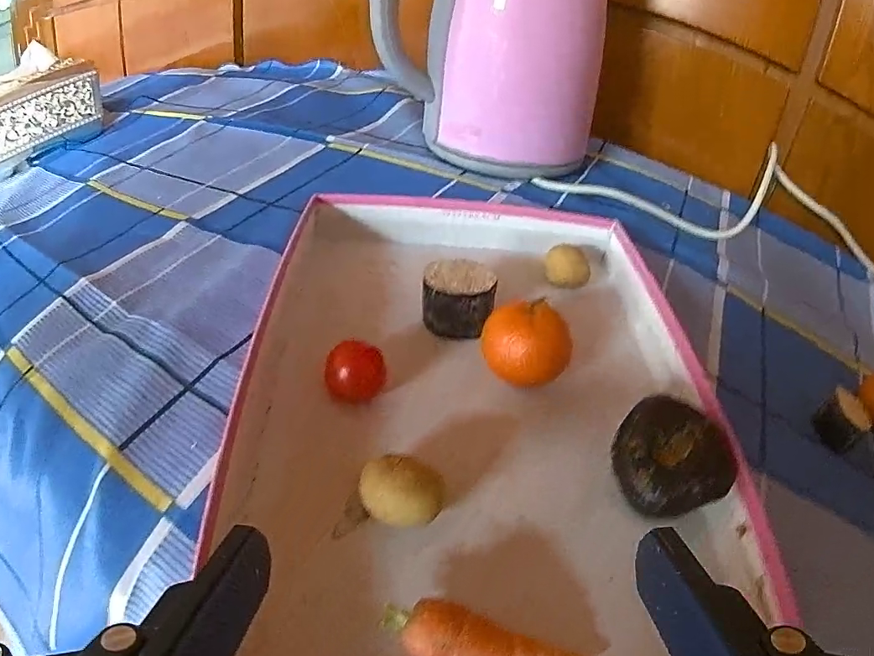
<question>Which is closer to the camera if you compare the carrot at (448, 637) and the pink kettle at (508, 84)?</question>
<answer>carrot</answer>
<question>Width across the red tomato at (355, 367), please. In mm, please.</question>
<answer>24</answer>
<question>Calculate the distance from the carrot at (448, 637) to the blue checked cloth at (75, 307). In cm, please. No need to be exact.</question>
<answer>26</answer>
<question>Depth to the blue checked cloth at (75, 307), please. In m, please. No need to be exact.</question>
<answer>0.23</answer>
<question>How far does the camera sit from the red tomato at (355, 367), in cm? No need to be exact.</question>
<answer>20</answer>
